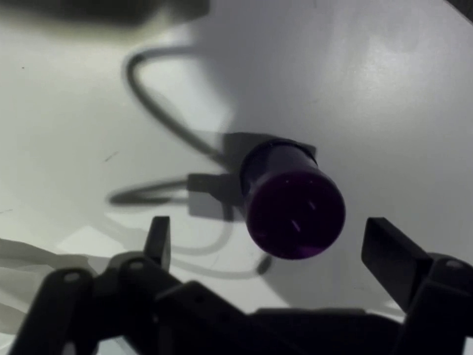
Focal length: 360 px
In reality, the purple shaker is 4.1 cm wide.
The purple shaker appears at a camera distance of 15.8 cm.
